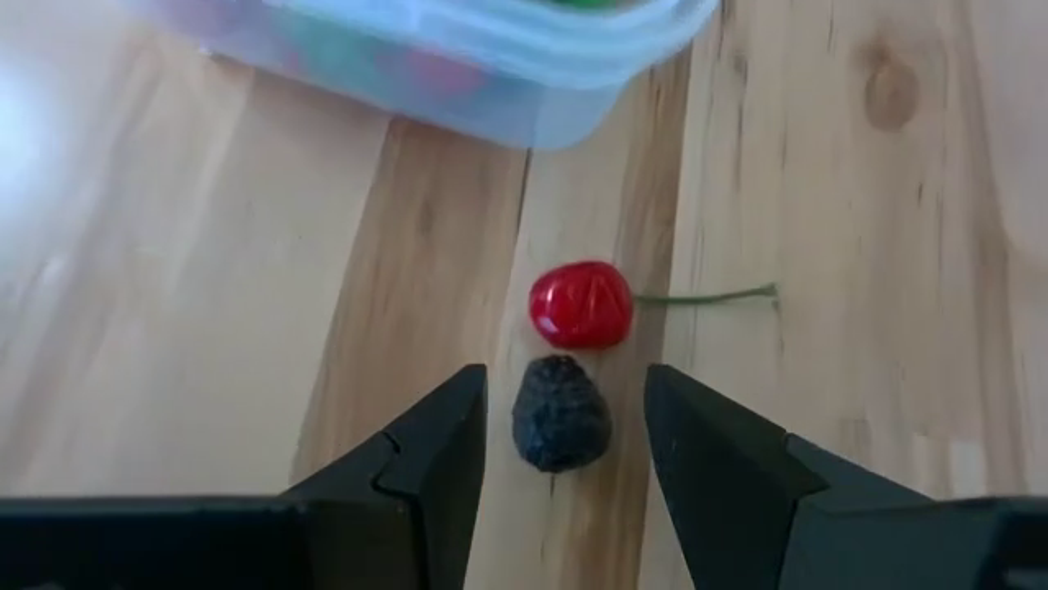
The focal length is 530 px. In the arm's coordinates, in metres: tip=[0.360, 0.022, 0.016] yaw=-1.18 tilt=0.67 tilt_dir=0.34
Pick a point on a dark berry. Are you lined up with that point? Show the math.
Dark berry: at (560, 412)
Spot straight below the gripper: (570, 400)
Error right in the picture ≈ -0.002 m
Error up in the picture ≈ -0.002 m
Picture right, in the arm's axes = (cos(yaw), sin(yaw)) = (cos(-1.18), sin(-1.18)) = (0.381, -0.925)
Picture up, in the arm's axes = (-sin(yaw), cos(yaw)) = (0.925, 0.381)
Move = error right × picture right + error up × picture up = -0.002 × (0.381, -0.925) + (-0.002) × (0.925, 0.381) = (-0.003, 0.001) m
Target = tip + move = (0.360, 0.022) + (-0.003, 0.001) = (0.357, 0.023) m
Length of the move = √((-0.003)² + 0.001²) = 0.003 m
Lined up (within 0.02 m)? 0.003 < 0.02, so yes
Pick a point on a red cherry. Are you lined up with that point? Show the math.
Red cherry: at (582, 307)
Spot straight below the gripper: (570, 400)
Error right in the picture ≈ 0.002 m
Error up in the picture ≈ 0.022 m
Picture right, in the arm's axes = (cos(yaw), sin(yaw)) = (cos(-1.18), sin(-1.18)) = (0.381, -0.925)
Picture up, in the arm's axes = (-sin(yaw), cos(yaw)) = (0.925, 0.381)
Move = error right × picture right + error up × picture up = 0.002 × (0.381, -0.925) + 0.022 × (0.925, 0.381) = (0.021, 0.007) m
Target = tip + move = (0.360, 0.022) + (0.021, 0.007) = (0.381, 0.029) m
Length of the move = √(0.021² + 0.007²) = 0.022 m
Lined up (within 0.02 m)? 0.022 ≥ 0.02, so no
